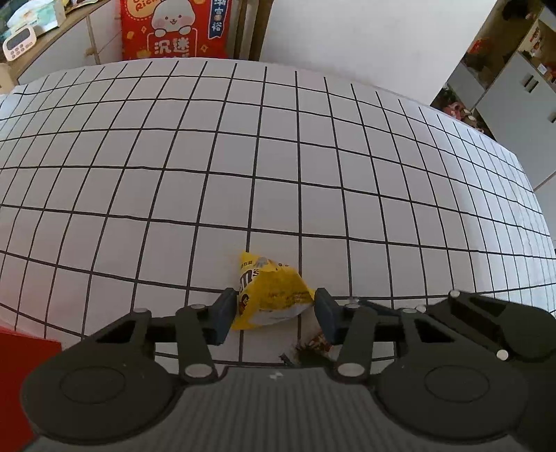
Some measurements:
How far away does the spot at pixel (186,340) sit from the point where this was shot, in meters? About 0.072 m from the camera.
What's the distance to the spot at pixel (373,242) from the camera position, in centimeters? It's about 20.3 cm away.
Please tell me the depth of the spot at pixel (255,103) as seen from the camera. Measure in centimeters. 24.8 cm or so.
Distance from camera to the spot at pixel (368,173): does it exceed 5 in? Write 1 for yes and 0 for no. 1
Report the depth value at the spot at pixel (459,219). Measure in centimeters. Close to 23.6 cm.
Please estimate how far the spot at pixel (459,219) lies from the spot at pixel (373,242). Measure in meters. My estimate is 0.131 m.
